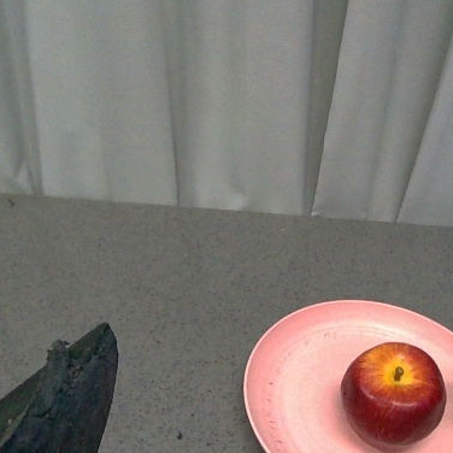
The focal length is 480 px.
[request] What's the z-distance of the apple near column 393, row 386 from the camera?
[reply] 358 mm
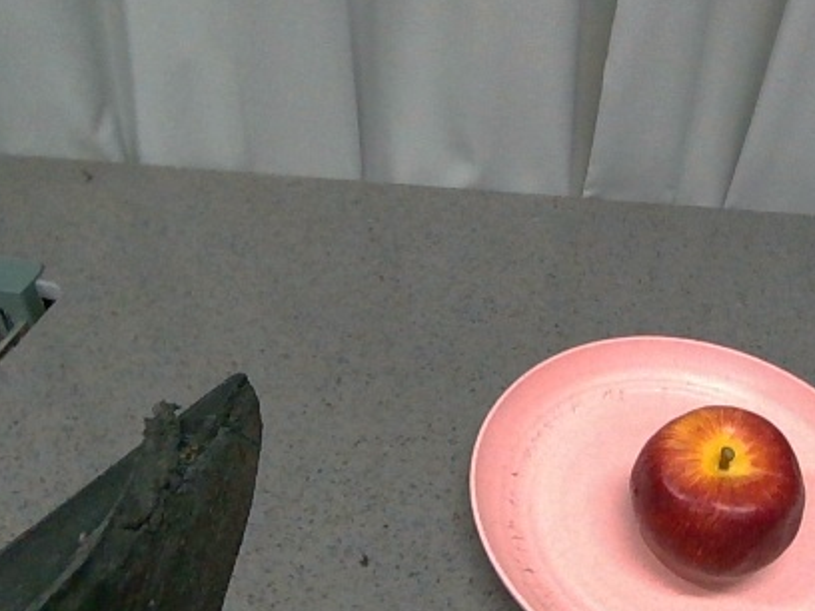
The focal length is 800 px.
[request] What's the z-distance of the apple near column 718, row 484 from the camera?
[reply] 358 mm
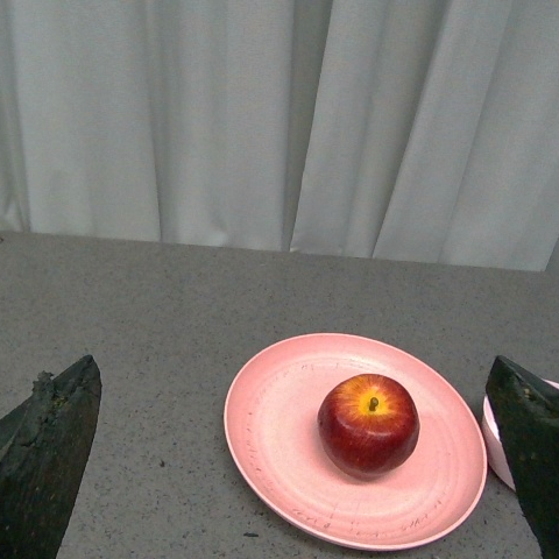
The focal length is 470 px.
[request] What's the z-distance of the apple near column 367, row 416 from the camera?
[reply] 359 mm
